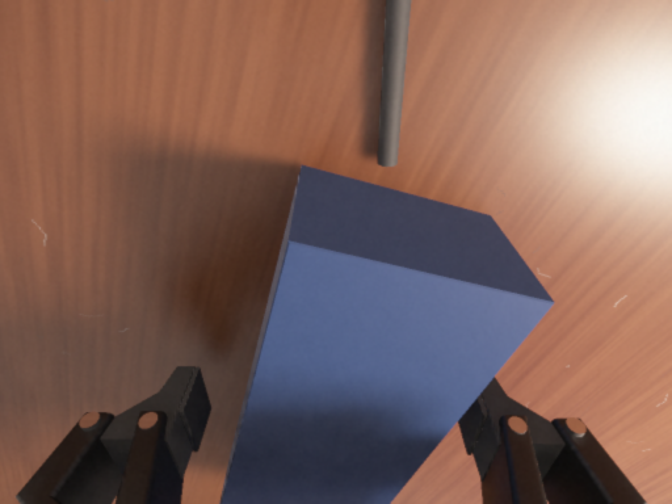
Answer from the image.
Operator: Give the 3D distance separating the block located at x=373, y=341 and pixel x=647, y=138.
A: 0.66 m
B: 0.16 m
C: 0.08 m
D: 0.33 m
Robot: C: 0.08 m
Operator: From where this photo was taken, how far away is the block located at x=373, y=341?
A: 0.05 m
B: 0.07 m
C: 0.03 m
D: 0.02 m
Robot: B: 0.07 m
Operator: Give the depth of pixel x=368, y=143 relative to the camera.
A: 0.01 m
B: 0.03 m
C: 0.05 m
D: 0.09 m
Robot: D: 0.09 m
